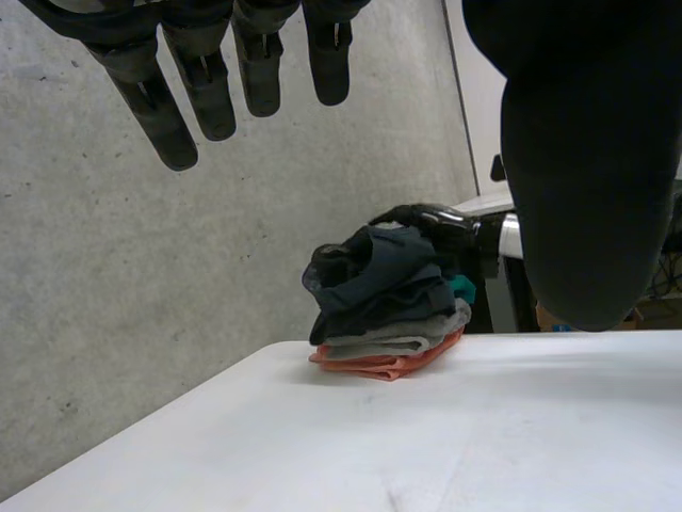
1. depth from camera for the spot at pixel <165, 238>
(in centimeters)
roughly 78.2 cm
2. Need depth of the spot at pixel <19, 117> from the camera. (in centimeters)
roughly 60.3 cm
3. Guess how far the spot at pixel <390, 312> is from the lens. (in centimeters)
roughly 61.1 cm
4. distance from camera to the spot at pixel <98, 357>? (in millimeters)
roughly 656 mm
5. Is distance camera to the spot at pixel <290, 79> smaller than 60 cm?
no
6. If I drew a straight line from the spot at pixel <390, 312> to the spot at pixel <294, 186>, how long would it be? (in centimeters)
roughly 61.4 cm
